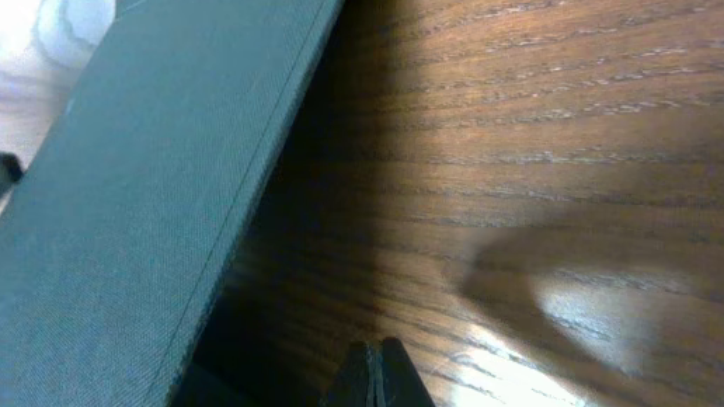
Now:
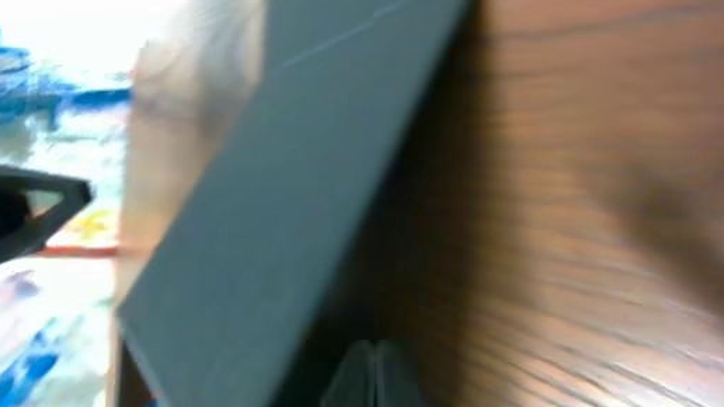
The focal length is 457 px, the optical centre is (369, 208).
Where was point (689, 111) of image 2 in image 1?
[548, 2]
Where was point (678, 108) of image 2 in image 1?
[537, 1]
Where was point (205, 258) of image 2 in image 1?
[28, 247]
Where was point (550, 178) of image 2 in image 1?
[414, 101]
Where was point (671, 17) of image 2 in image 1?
out of view
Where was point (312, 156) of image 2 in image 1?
[146, 106]
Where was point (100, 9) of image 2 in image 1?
out of view
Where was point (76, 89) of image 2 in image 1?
out of view
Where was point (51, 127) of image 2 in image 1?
out of view
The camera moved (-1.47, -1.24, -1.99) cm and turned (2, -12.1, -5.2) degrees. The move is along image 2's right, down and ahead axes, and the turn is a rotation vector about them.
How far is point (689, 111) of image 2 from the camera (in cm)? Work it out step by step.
Same point in image 1: (548, 2)
Lens distortion: small
Corrected for the turn = (548, 2) rotated by (-2, 12.1, 5.2) degrees = (687, 21)
Shift in y = 21 - 111 = -90 px
Pixels from centre = 21 - 208 = -187 px
Depth = (focal length * move down - pixels from centre * move ahead) / shift = (457 * (-1.24) - (-187) * (-1.99)) / (-90) = (-566.68 - 372.13) / (-90) = -938.81 / (-90) = 10.4 cm
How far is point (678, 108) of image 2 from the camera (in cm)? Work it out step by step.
Same point in image 1: (537, 1)
Lens distortion: small
Corrected for the turn = (537, 1) rotated by (-2, 12.1, 5.2) degrees = (674, 20)
Shift in y = 20 - 108 = -88 px
Pixels from centre = 20 - 208 = -188 px
Depth = (focal length * move down - pixels from centre * move ahead) / shift = (457 * (-1.24) - (-188) * (-1.99)) / (-88) = (-566.68 - 374.12) / (-88) = -940.8 / (-88) = 10.7 cm
